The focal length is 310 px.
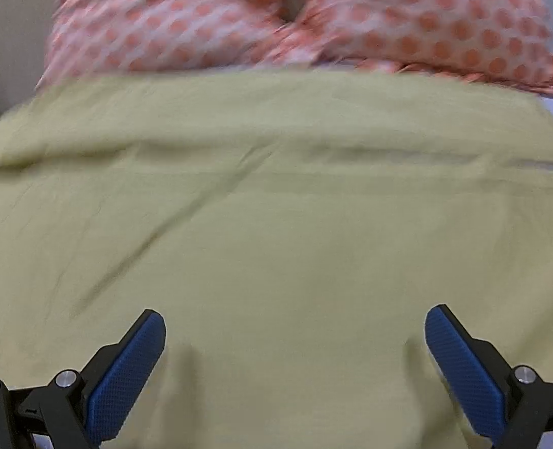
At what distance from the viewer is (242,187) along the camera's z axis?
19.9 centimetres

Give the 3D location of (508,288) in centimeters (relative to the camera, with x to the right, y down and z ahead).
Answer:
(11.7, 3.3, 12.5)

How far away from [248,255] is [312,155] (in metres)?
0.091

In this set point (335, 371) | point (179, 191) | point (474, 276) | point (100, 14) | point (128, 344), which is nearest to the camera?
point (128, 344)

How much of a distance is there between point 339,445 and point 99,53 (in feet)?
1.711

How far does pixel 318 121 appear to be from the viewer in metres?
0.242

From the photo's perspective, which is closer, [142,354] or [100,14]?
[142,354]

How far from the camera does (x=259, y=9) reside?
417 mm

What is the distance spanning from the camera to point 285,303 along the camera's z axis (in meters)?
0.140

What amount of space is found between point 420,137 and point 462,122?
0.063 meters

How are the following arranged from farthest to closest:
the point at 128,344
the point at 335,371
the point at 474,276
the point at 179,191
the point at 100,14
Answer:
the point at 100,14 → the point at 179,191 → the point at 474,276 → the point at 335,371 → the point at 128,344

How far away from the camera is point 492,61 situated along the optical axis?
30.7 centimetres

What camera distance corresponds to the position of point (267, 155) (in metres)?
0.216

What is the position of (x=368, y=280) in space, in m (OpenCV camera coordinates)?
(0.043, 0.027, 0.143)

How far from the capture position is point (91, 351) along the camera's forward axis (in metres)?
0.126

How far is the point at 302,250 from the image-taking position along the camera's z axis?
16.0 centimetres

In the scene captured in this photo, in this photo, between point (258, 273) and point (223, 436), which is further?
point (258, 273)

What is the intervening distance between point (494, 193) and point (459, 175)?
0.096 feet

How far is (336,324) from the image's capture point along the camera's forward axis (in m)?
0.130

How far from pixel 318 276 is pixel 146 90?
0.341 metres

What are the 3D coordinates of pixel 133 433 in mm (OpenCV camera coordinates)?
(-61, 87, 99)

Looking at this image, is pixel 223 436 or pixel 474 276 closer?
pixel 223 436

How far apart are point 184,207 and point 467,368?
0.172 m
